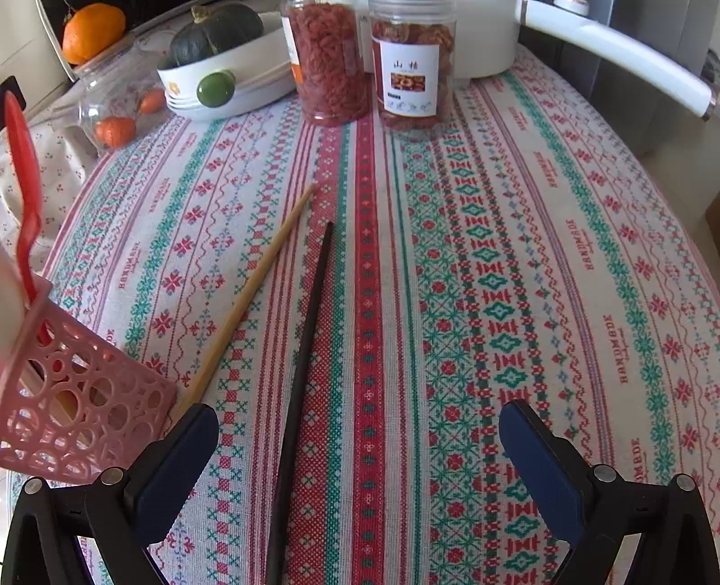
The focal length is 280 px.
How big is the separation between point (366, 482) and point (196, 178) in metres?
0.248

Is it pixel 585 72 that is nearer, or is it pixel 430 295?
pixel 430 295

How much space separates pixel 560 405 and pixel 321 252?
0.492 ft

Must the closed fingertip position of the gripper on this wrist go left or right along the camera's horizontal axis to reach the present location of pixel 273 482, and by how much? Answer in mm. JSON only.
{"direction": "left", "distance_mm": 41}

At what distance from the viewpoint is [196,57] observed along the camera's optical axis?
21.6cm

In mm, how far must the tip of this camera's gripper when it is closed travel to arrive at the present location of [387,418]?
21

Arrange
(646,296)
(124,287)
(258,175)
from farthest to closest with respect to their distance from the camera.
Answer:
(258,175), (124,287), (646,296)

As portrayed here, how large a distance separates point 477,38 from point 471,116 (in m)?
0.081

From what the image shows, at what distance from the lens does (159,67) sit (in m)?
0.223

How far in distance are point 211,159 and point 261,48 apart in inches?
4.27

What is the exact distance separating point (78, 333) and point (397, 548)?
0.153 meters

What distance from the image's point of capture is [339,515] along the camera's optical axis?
4.76 inches

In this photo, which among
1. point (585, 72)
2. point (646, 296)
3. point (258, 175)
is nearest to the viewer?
point (646, 296)

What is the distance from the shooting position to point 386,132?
0.237 meters

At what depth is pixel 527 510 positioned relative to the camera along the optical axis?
112 mm

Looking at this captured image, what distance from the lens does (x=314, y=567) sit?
10.9 centimetres

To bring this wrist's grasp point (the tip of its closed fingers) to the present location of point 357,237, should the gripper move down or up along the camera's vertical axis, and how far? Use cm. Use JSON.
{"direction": "up", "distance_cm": 7.4}

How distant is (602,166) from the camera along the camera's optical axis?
206 millimetres

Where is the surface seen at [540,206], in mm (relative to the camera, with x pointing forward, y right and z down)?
(190, 117, -63)

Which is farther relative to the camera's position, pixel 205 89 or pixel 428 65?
pixel 205 89

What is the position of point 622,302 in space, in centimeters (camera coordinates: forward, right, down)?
(15.2, 15.4, 0.0)

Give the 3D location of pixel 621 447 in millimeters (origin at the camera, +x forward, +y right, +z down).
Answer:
(115, 129, 72)

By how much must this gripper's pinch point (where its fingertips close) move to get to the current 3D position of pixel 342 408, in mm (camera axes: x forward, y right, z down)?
(15, -10, 11)

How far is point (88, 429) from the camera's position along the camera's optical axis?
9.5 cm

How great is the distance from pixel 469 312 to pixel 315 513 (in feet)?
0.393

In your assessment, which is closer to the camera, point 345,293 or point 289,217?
point 345,293

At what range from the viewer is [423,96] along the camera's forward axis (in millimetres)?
192
